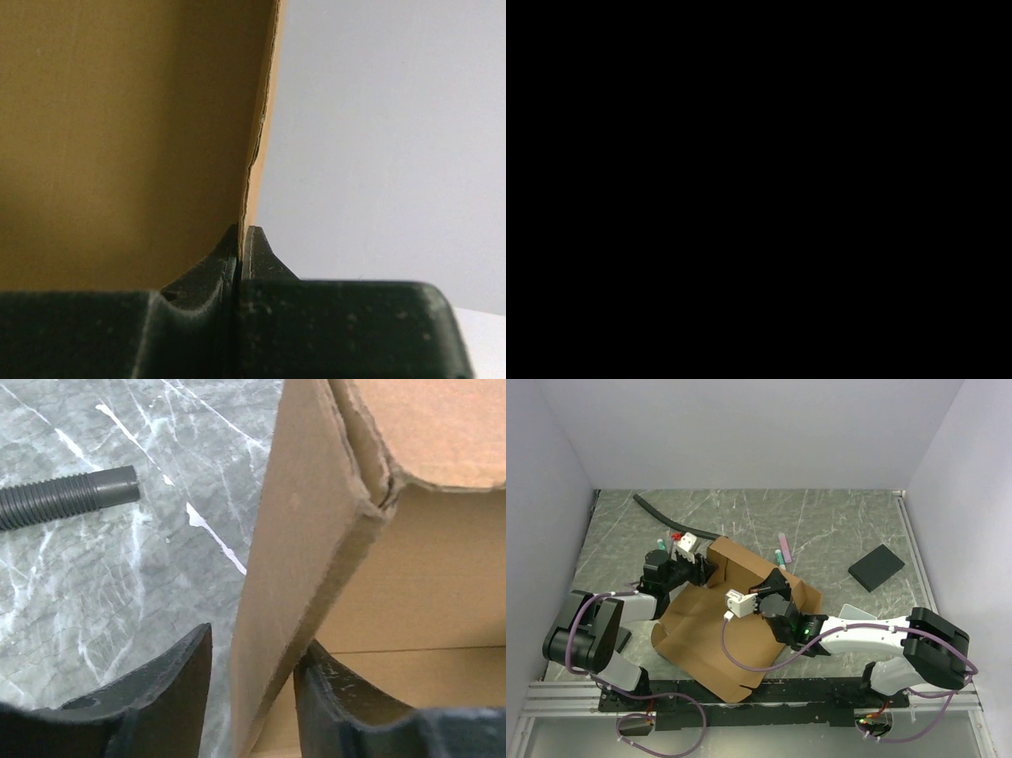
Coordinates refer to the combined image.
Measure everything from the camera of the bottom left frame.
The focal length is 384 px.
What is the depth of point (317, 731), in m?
0.079
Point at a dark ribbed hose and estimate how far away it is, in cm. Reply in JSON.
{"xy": [8, 510], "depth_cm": 22.6}
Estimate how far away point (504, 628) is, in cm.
23.4
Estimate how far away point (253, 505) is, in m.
0.281
